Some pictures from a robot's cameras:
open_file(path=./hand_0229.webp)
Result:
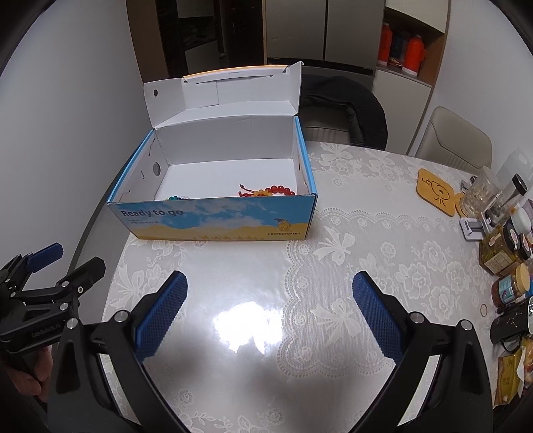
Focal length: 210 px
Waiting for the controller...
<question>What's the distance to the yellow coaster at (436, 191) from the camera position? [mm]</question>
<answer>421 mm</answer>
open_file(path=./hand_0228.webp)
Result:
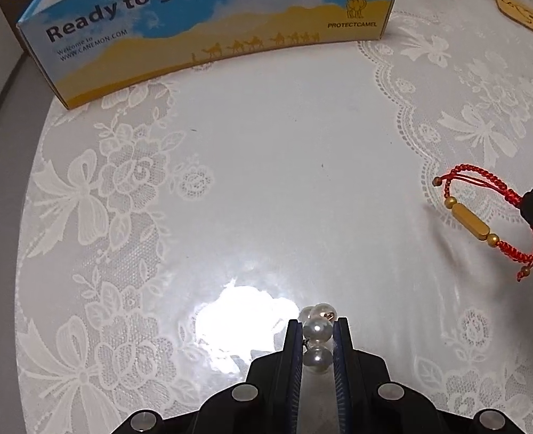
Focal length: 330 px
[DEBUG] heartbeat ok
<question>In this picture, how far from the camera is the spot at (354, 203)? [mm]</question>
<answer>222 mm</answer>
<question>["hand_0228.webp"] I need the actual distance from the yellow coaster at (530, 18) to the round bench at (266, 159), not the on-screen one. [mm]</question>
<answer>606 mm</answer>
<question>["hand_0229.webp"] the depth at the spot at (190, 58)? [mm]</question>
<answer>1867 mm</answer>
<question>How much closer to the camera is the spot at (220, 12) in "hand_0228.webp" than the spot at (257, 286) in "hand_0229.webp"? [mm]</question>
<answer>65 mm</answer>
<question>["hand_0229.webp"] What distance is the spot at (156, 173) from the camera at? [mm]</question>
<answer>424 mm</answer>
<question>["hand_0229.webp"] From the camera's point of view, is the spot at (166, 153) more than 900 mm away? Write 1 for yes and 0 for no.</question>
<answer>0</answer>
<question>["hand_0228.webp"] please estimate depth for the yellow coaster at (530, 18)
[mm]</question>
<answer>381 mm</answer>
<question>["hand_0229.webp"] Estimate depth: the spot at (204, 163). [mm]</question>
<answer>483 mm</answer>
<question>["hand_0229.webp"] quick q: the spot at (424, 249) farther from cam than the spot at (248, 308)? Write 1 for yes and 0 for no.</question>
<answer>1</answer>
